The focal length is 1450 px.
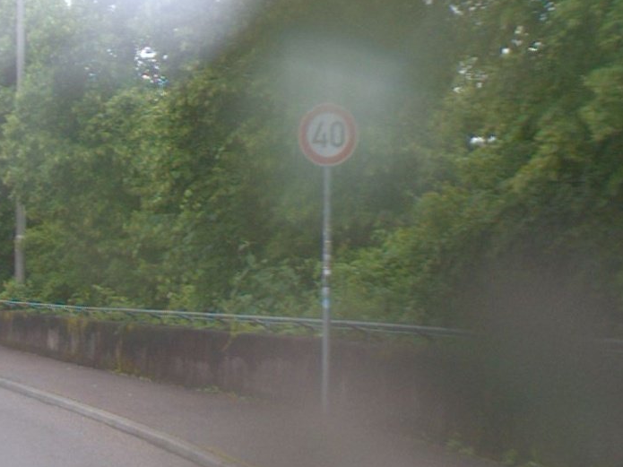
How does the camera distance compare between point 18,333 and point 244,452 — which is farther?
point 18,333

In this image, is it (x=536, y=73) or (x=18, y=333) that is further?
(x=18, y=333)

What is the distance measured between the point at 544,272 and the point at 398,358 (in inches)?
83.9

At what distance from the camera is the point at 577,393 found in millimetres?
10561

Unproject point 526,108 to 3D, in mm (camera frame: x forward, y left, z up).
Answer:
(13288, -1936, 1078)

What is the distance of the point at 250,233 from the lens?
70.4 ft

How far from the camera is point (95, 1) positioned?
29615 millimetres

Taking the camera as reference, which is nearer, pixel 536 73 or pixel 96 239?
pixel 536 73

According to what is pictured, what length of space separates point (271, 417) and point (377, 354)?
2312 millimetres

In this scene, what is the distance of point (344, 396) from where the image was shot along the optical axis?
14.8 meters

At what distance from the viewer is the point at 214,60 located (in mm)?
21188

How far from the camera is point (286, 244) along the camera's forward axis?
806 inches

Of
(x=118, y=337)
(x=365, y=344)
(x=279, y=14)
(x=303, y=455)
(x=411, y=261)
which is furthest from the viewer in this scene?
(x=118, y=337)

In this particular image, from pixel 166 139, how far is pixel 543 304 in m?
8.57

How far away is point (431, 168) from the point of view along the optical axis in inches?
789

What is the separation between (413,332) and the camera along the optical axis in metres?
12.9

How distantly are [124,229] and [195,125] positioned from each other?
7125mm

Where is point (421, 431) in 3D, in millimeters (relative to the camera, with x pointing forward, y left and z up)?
(13214, -1003, -1716)

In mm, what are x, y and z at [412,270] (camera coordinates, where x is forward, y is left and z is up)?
(17023, -1180, -410)

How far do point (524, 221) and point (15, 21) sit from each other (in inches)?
846

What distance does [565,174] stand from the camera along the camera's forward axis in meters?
15.1

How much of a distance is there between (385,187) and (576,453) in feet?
29.3

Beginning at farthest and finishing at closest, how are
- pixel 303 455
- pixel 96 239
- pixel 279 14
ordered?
pixel 96 239, pixel 279 14, pixel 303 455
